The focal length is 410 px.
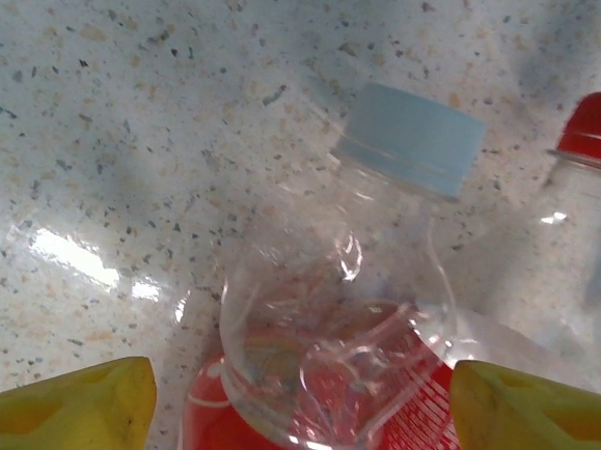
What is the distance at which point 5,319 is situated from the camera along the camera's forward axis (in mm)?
118

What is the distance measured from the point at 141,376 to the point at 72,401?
18mm

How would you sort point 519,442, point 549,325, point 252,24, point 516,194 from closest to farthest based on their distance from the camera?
point 519,442
point 252,24
point 516,194
point 549,325

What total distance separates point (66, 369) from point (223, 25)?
0.381 ft

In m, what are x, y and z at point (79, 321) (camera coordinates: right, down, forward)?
(-0.069, 0.030, 0.124)

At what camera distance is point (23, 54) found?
0.316 feet

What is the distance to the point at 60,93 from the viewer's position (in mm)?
101

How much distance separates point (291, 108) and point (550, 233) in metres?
0.114

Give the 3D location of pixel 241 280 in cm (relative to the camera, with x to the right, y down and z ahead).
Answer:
(-1.9, 1.8, 13.2)

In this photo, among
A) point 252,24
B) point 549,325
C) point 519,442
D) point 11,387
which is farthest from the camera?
point 549,325

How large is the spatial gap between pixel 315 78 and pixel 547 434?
3.83 inches

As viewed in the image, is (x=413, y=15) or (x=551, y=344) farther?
(x=551, y=344)

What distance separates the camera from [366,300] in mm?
147

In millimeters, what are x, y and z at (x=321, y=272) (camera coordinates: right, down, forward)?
(7, 16, 138)

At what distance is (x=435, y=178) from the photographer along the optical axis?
0.445 feet

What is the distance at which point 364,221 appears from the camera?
0.135 meters

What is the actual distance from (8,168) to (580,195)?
19.0cm

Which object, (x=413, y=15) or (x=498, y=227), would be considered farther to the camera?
(x=498, y=227)

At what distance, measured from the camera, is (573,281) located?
170 mm

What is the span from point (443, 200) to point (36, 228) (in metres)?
0.127

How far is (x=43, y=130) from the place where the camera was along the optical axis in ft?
0.338

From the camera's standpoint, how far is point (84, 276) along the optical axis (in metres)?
0.119
